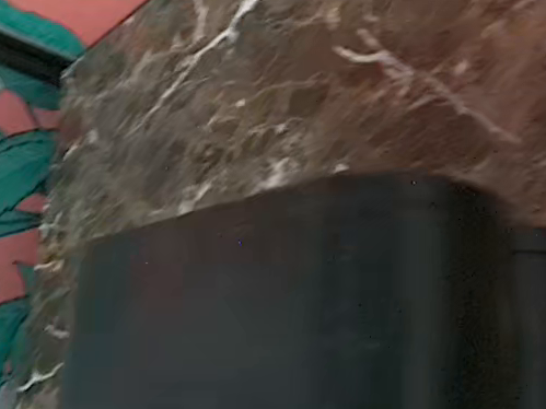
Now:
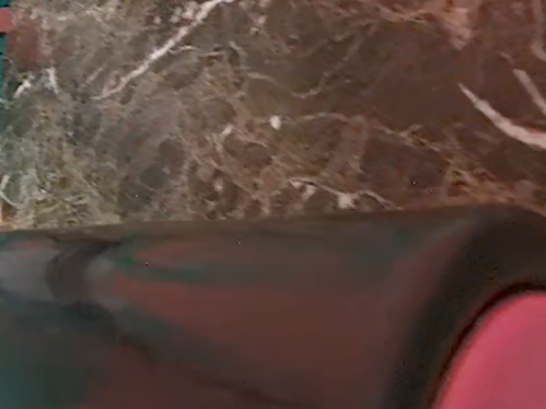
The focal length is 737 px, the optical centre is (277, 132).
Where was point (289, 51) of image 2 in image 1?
[247, 62]
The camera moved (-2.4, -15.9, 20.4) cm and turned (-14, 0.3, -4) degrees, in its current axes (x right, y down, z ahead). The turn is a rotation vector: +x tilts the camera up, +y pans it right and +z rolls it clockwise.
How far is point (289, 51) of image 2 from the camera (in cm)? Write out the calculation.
Match in image 1: (247, 62)
Lens distortion: small
Without the rotation = (247, 62) rotated by (14, -0.3, 4) degrees = (253, -130)
Disparity in y = -130 - 51 = -181 px
Pixels from centre = -130 - 132 = -262 px
Depth = (focal length × move down - pixels from centre × move ahead) / disparity = (737 × (-15.9) - (-262) × 20.4) / (-181) = (-11718.3 - (-5344.8)) / (-181) = -6373.5 / (-181) = 35.2 cm
